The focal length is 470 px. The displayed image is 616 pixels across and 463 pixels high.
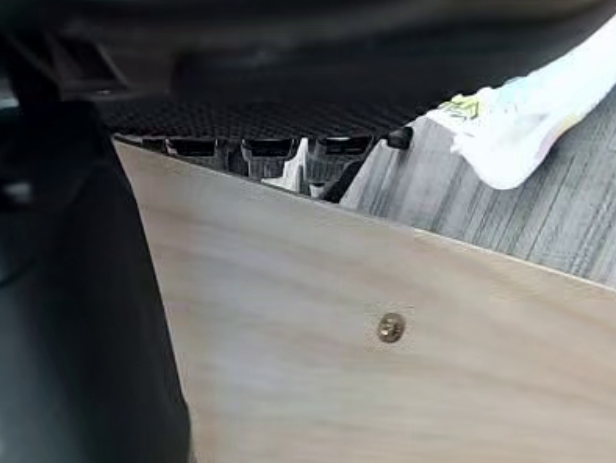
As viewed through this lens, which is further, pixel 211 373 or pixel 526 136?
pixel 526 136

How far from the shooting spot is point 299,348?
0.128 metres

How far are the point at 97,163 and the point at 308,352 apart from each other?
0.289 ft

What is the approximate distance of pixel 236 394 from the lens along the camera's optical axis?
0.398 ft

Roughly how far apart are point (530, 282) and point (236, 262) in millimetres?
98

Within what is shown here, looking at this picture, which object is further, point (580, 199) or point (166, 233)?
point (580, 199)

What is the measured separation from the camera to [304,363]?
0.424 feet

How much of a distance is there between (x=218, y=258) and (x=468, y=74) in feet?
0.227

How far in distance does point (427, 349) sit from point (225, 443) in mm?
67

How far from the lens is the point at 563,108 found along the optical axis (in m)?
0.716

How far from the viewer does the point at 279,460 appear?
129 mm

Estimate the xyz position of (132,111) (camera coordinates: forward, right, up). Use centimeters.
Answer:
(6.7, -2.5, 1.7)

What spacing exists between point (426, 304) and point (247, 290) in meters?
0.056

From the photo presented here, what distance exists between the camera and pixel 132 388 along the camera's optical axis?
0.193ft

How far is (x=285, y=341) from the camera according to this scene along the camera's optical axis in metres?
0.126

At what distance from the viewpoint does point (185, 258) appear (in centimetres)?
11.1

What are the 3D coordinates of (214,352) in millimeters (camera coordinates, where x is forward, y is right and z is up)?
(117, -24, -31)

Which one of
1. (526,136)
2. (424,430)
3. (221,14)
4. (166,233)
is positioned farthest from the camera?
(526,136)

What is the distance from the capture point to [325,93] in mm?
67

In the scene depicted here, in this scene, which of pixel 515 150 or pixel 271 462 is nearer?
pixel 271 462

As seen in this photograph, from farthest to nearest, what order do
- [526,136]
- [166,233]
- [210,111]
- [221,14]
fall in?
[526,136] → [166,233] → [210,111] → [221,14]

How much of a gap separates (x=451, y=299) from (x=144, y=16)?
0.405ft

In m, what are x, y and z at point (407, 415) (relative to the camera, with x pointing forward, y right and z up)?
(0.147, 0.031, -0.058)
